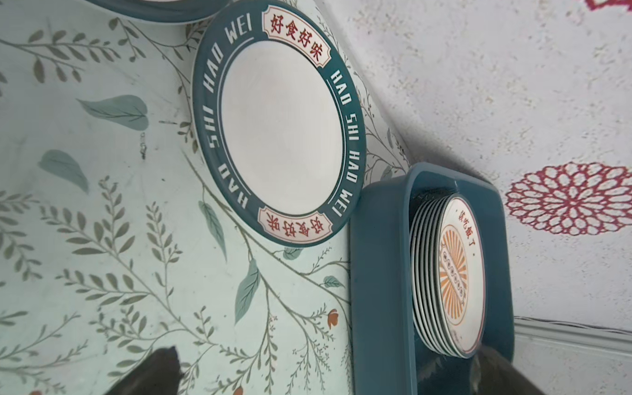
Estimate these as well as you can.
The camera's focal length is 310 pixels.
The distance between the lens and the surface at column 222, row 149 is 20 centimeters.
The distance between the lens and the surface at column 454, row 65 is 35 centimeters.
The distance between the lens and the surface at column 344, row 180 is 30 centimeters.
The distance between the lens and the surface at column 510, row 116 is 38 centimeters.
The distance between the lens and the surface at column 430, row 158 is 48 centimeters.
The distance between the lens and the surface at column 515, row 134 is 39 centimeters.
